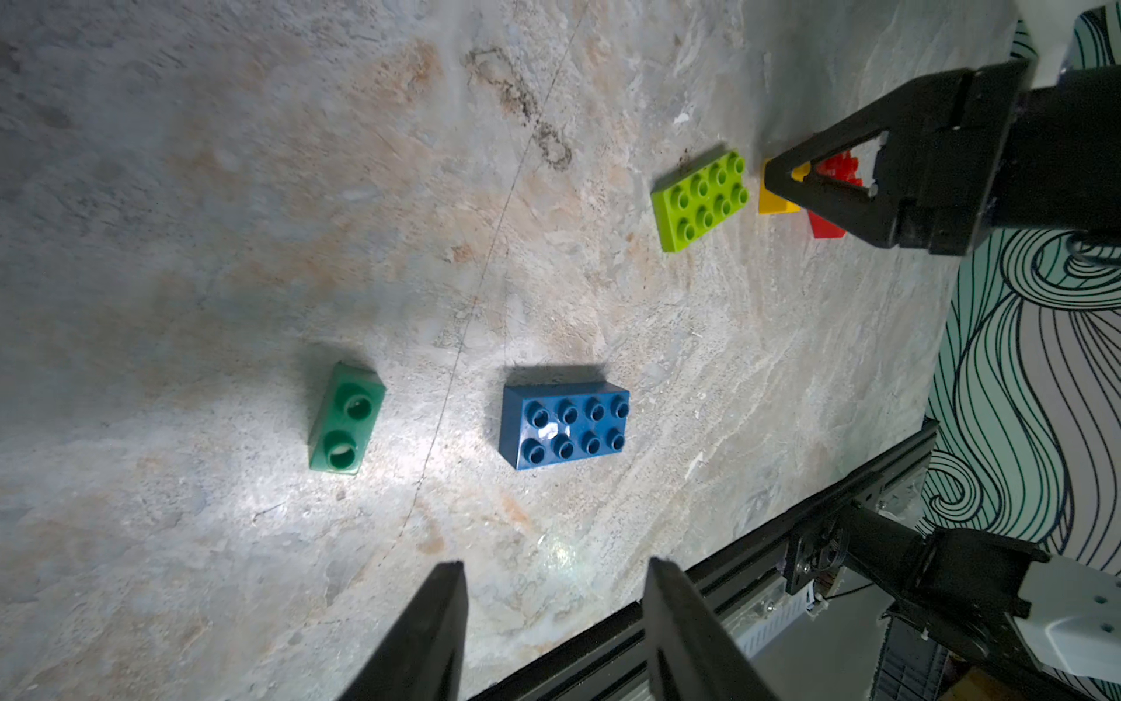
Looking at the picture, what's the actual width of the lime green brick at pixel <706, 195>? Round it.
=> Roughly 3 cm
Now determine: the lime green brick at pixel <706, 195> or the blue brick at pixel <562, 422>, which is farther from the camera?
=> The lime green brick
